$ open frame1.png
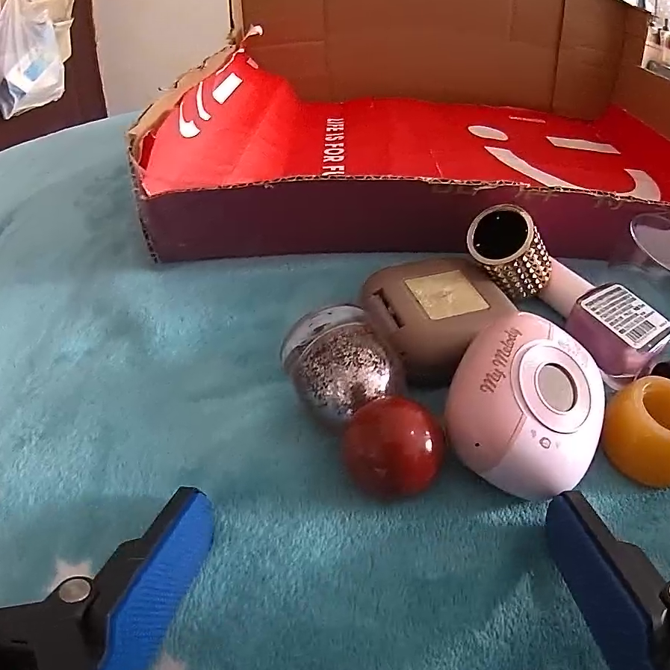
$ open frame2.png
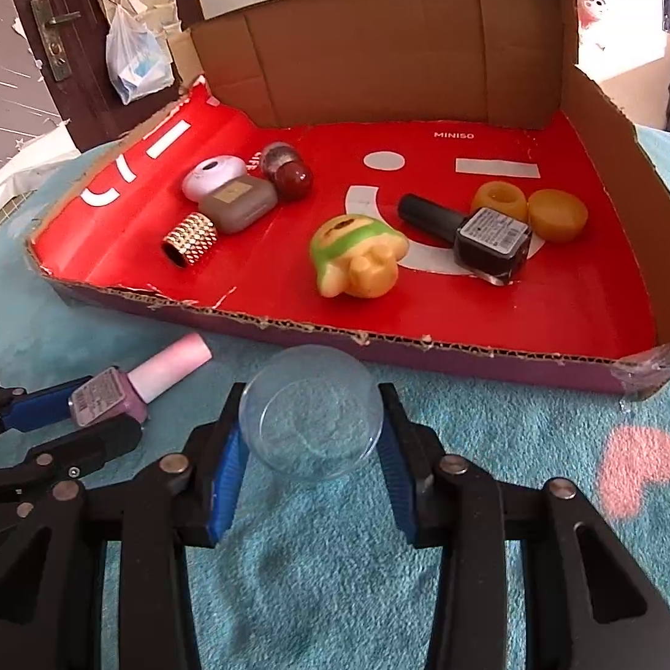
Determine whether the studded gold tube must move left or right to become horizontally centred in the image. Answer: right
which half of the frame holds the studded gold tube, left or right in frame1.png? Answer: right
